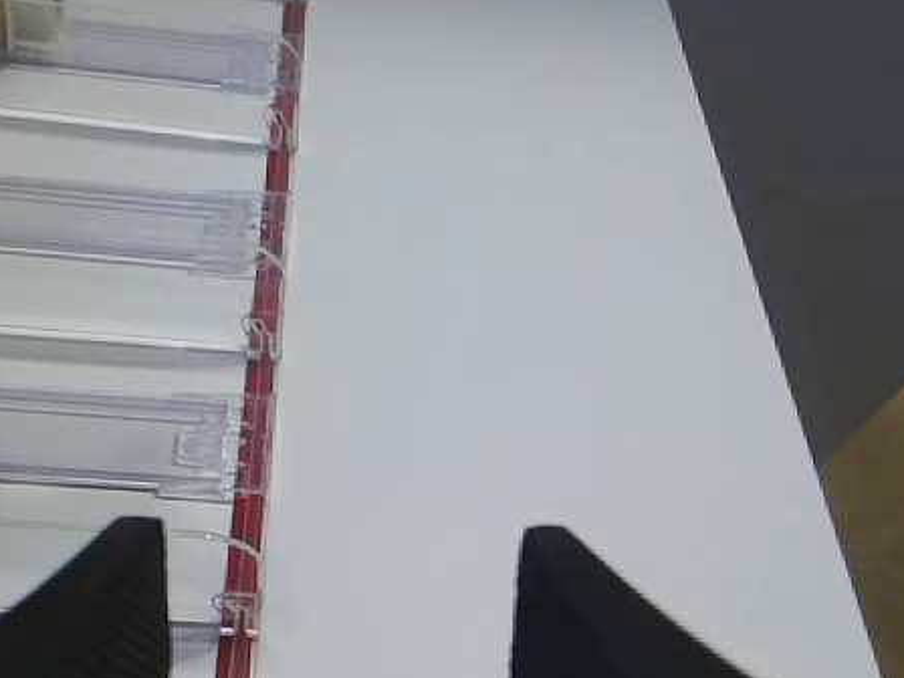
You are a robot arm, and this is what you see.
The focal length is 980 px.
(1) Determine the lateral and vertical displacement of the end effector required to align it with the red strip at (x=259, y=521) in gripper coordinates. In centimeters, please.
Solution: 3.0 cm to the left and 9.6 cm down
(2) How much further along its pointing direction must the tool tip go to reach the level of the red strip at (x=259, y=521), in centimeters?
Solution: 17.6 cm
